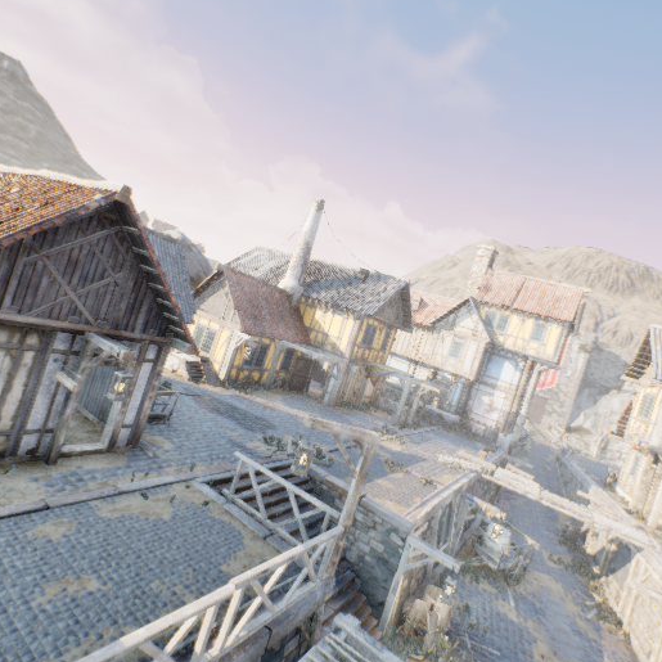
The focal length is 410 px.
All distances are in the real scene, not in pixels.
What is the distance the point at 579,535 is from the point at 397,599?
59.9ft

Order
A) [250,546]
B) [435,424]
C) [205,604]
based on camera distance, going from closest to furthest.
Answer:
[205,604]
[250,546]
[435,424]

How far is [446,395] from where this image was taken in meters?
32.0

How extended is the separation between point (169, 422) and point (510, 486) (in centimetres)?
1568

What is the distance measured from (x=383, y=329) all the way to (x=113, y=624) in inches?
918

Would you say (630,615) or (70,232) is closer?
(70,232)

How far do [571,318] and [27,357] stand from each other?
30.6 meters

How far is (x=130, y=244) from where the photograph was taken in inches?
349

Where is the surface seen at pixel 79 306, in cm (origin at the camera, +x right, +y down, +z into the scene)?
(-518, -51, 837)

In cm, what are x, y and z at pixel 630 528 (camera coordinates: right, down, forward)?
(1316, 868, 1857)

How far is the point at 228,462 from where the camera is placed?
39.5 feet

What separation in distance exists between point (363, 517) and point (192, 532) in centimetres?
613

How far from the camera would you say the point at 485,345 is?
31032 mm

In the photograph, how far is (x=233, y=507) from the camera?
380 inches

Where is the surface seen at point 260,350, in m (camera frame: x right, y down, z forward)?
(-3.91, 1.05, 22.70)

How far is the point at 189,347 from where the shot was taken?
1024 centimetres

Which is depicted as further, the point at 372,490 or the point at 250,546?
the point at 372,490

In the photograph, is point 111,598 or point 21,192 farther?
point 21,192

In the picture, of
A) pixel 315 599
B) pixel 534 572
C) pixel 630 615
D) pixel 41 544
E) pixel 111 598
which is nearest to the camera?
pixel 111 598

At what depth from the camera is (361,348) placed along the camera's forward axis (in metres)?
25.9

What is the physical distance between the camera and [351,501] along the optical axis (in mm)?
8107

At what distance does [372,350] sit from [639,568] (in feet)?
53.6

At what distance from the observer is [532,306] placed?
99.2ft
